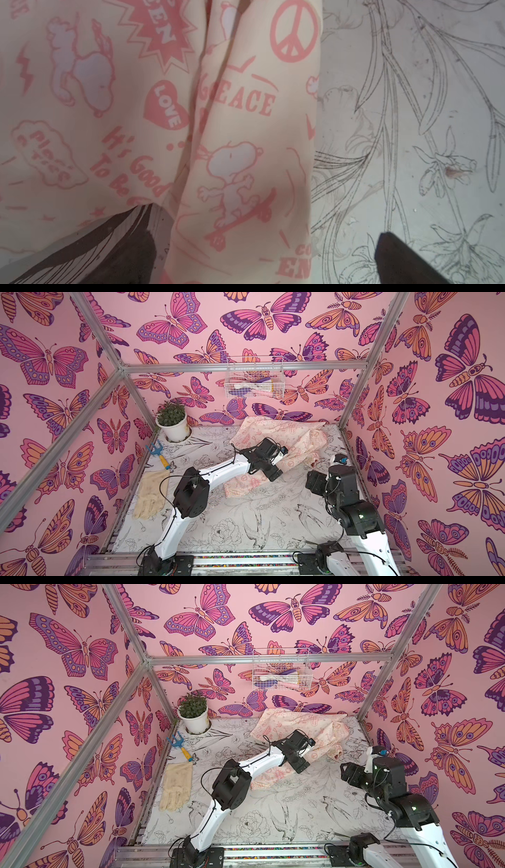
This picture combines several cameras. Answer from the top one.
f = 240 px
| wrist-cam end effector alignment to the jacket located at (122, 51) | left 8.7 centimetres / up 5.4 centimetres |
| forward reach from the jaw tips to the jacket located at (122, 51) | 8.0 centimetres |
